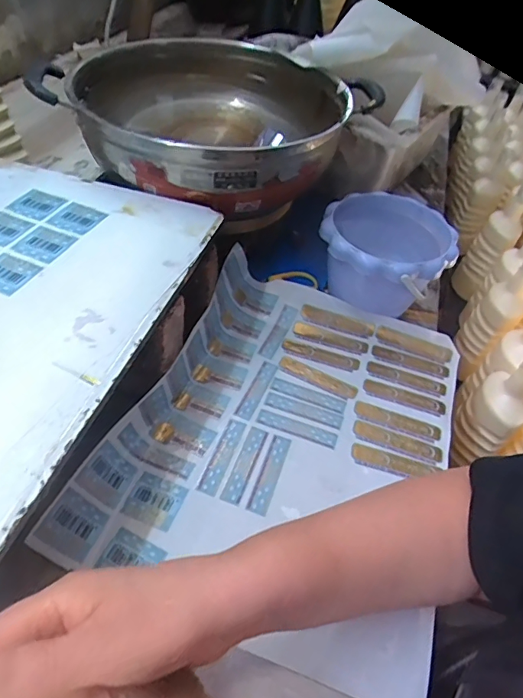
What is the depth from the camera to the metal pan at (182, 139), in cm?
58.9
